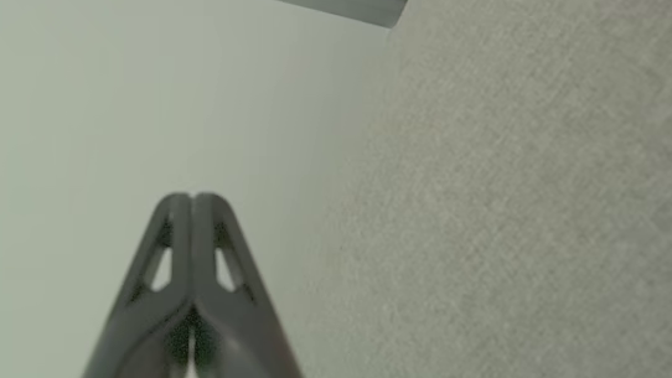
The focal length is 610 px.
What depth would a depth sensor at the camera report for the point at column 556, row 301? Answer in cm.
21
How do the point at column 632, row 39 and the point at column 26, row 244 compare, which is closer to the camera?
point at column 632, row 39
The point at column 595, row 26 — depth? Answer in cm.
22
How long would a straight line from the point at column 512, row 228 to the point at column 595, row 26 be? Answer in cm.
7
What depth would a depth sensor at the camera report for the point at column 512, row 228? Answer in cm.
24
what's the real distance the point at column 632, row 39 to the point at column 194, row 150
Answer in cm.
61
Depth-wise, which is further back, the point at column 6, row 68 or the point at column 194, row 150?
point at column 194, row 150
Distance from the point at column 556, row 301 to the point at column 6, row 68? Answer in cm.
65
